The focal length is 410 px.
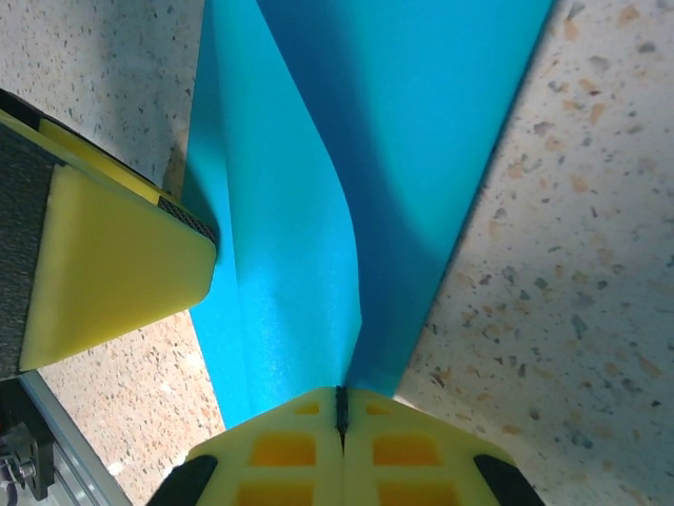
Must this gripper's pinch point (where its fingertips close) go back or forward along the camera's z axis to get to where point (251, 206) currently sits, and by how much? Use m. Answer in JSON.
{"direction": "forward", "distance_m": 0.019}

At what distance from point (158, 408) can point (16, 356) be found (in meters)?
0.131

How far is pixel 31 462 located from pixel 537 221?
386mm

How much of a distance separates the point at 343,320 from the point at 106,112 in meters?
0.140

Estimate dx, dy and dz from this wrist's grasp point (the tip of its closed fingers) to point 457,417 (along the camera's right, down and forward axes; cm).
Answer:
(2.6, 0.2, 0.1)

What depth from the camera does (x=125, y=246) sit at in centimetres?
7.6

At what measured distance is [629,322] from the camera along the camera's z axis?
7.0 centimetres

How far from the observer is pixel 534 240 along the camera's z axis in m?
0.077

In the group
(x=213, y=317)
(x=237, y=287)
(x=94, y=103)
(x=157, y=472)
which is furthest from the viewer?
(x=157, y=472)

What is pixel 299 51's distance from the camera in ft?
0.323

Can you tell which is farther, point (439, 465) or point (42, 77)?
point (42, 77)

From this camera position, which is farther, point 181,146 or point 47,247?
point 181,146

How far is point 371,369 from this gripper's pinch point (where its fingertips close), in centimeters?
1.4

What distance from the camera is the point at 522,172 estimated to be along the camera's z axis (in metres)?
0.077

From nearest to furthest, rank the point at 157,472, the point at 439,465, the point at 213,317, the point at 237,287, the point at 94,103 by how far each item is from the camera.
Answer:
the point at 439,465 → the point at 237,287 → the point at 213,317 → the point at 94,103 → the point at 157,472

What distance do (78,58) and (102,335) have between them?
0.513 ft

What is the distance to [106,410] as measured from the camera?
0.733 ft

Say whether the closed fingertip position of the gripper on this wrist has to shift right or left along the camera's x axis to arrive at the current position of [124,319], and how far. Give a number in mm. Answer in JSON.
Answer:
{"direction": "left", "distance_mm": 43}

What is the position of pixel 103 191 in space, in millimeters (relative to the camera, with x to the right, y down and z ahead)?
(-40, -11, 70)

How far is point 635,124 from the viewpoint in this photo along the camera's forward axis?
0.214 feet

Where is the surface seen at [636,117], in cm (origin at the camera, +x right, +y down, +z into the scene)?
(4.8, -2.2, 6.5)

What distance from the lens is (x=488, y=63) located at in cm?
7.5

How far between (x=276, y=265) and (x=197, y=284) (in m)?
0.022

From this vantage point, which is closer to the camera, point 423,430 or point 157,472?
point 423,430

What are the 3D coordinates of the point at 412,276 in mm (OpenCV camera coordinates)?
(16, 4, 92)

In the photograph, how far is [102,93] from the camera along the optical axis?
0.552 feet

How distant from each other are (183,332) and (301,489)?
117mm
